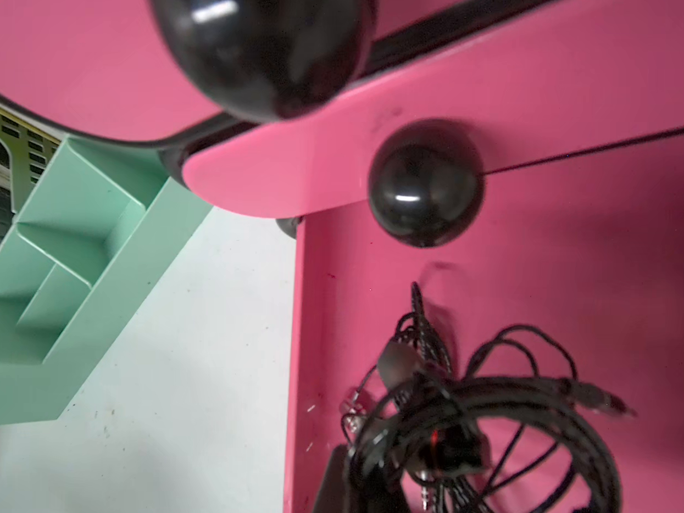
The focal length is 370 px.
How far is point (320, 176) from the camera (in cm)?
12.1
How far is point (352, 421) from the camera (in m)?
0.175
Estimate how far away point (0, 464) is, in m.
0.408
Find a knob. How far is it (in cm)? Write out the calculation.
Location: (423, 179)
Endpoints: (398, 131), (452, 239)
Size in the image = sqrt((452 - 398)^2 + (239 - 131)^2) = 121 px
Physical size ≈ 2.9 cm
Depth = focal length * physical size / size in the image = 370 * 2.9 / 121 = 8.9 cm
